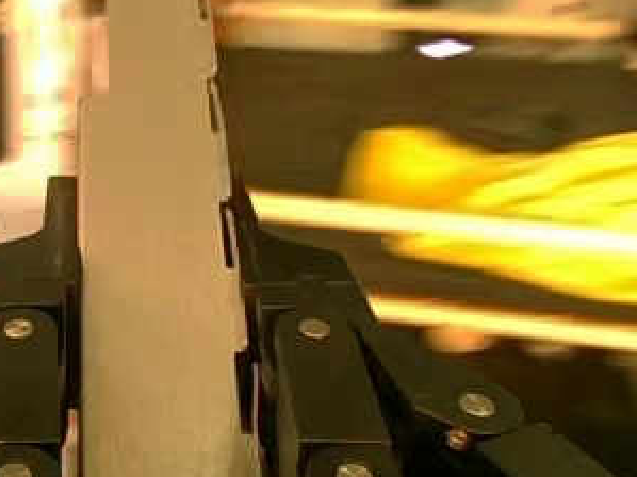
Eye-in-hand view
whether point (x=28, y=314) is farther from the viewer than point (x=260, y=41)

No.

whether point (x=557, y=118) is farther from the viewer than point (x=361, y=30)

No.

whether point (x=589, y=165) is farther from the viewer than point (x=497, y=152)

No.

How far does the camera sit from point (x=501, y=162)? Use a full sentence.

Along the camera's viewing axis, point (x=501, y=162) is 1.29 m out.

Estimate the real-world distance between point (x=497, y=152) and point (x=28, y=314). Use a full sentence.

The 3D distance between point (x=497, y=152) and point (x=28, y=314) comes to 1.28 m.

